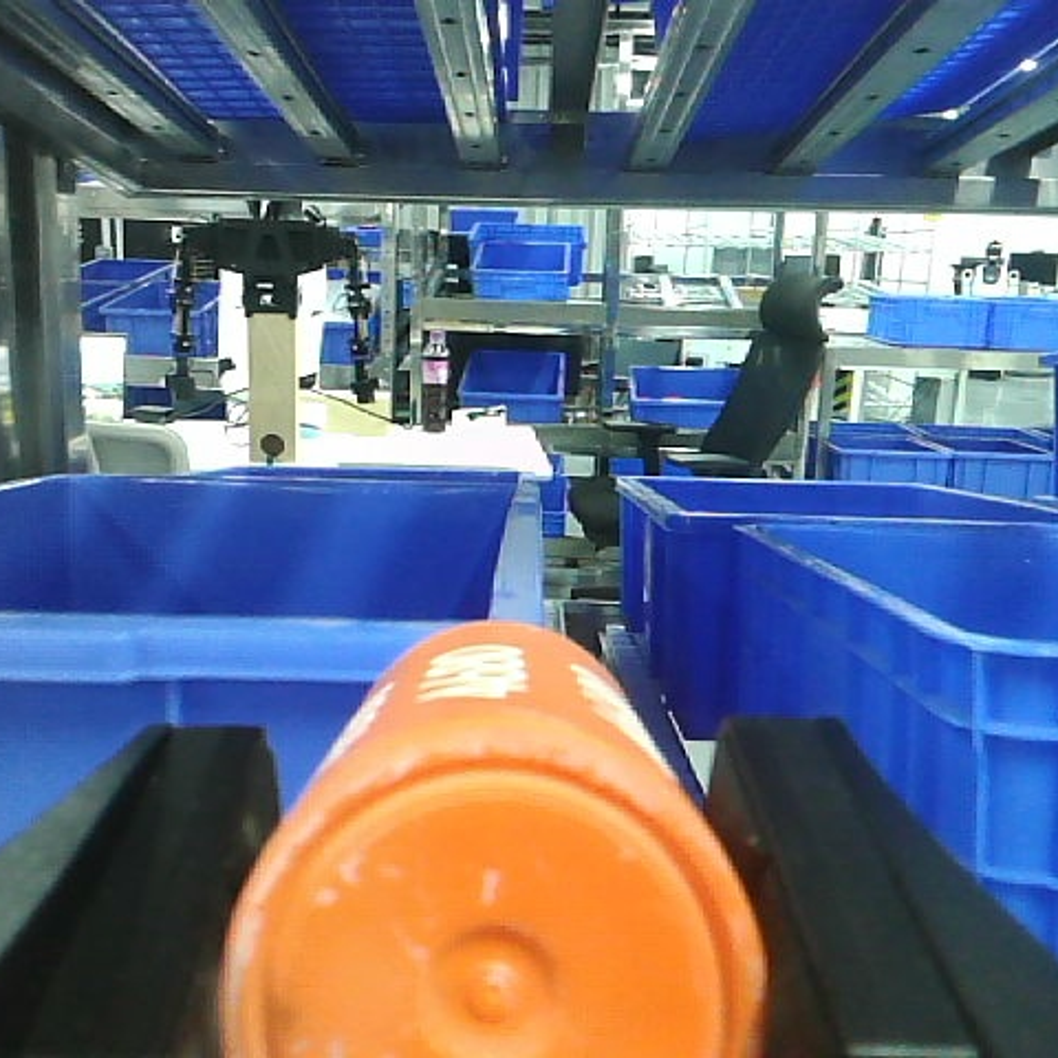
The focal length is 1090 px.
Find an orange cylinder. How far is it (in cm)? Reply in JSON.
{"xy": [490, 884], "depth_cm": 8.5}
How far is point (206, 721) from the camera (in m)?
0.315
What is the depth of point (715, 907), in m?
0.084
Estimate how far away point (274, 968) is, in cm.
8.5
